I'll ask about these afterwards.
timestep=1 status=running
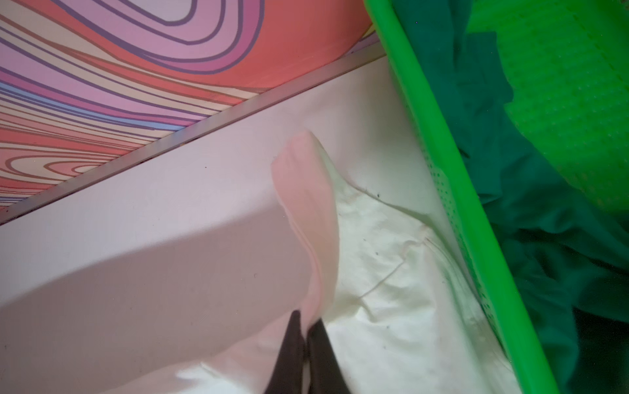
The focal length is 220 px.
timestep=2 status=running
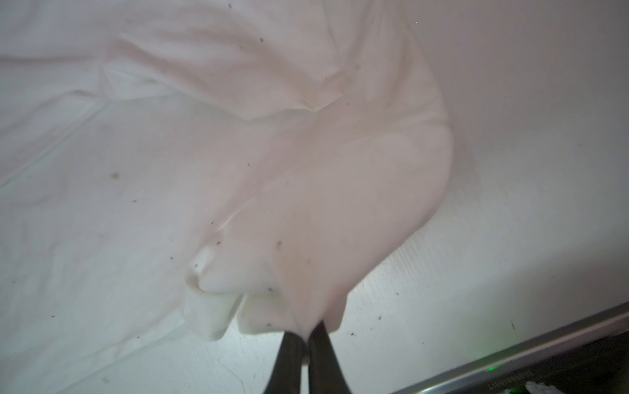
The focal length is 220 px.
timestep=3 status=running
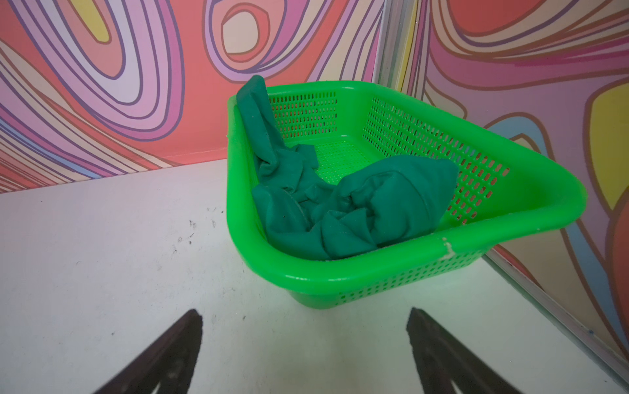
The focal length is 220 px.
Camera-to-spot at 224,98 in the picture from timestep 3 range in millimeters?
Approximately 388mm.

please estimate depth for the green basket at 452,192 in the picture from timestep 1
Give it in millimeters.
Approximately 128mm.

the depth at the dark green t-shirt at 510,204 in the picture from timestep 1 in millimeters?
Approximately 172mm.

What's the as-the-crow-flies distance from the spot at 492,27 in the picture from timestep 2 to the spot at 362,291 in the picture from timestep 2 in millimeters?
Approximately 207mm.

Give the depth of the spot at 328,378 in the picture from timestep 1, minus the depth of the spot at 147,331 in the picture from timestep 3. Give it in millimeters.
-122mm.

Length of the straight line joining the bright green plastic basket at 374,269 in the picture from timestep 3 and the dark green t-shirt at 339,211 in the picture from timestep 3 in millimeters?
Approximately 63mm.

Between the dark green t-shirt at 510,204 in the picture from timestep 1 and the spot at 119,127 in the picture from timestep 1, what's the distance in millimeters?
Approximately 431mm.

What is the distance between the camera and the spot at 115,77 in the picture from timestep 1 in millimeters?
Approximately 233mm.

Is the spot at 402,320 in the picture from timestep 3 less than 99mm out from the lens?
No.

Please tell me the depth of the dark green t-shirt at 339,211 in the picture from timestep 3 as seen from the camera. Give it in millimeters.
Approximately 170mm.

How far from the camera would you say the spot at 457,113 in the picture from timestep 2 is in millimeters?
Approximately 164mm.

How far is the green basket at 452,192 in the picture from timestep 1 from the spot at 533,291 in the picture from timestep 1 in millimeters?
Approximately 66mm.

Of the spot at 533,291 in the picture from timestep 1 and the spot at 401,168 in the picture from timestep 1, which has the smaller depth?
The spot at 533,291 in the picture from timestep 1.

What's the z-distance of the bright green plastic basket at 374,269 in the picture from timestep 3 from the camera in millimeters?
Approximately 111mm.

